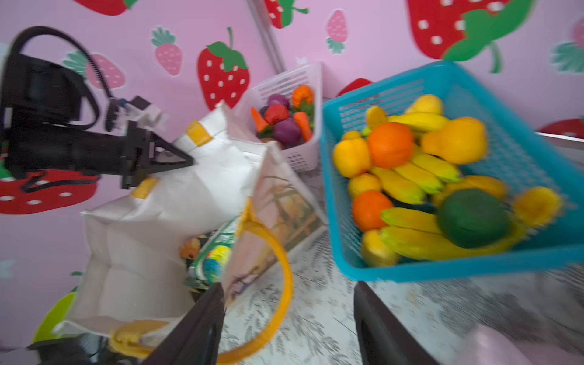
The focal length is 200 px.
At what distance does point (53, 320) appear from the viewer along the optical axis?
46.1 centimetres

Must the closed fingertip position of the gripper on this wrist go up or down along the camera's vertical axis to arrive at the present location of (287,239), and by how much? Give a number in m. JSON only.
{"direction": "down", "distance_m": 0.041}

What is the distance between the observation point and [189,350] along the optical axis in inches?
2.49

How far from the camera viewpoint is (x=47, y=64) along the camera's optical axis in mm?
232

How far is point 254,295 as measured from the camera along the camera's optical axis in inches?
14.68

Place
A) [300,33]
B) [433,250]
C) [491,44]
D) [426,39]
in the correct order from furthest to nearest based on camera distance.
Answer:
[300,33]
[426,39]
[491,44]
[433,250]

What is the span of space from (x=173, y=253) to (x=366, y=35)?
22.92 inches

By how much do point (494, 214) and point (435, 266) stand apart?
0.310 ft

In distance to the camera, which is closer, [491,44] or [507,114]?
[507,114]

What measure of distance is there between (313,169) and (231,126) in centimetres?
23.2

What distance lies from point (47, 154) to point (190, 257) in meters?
0.23

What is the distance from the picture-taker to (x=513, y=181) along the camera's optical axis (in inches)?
10.66

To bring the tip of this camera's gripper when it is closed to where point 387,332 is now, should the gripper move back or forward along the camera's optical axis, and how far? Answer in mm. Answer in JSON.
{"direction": "back", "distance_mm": 30}

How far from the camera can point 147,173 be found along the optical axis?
11.56 inches

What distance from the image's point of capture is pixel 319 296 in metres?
0.33

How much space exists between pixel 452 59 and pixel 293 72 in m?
0.38

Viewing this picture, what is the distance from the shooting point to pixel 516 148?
263 millimetres

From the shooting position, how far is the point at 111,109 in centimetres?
27.2

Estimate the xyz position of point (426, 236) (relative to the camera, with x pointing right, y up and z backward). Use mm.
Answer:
(181, -72, -268)

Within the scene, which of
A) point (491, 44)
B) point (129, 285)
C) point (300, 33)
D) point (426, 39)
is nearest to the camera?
point (129, 285)

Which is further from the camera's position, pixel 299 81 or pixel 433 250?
pixel 299 81

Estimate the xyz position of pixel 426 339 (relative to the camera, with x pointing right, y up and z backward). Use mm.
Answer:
(175, -192, -258)

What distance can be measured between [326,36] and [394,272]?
1.743ft

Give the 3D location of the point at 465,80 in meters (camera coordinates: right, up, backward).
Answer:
(0.296, 0.153, -0.341)

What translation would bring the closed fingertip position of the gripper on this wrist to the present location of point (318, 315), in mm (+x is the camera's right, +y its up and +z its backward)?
(48, -150, -224)

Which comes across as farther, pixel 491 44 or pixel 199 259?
pixel 491 44

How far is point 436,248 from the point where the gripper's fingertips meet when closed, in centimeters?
25.2
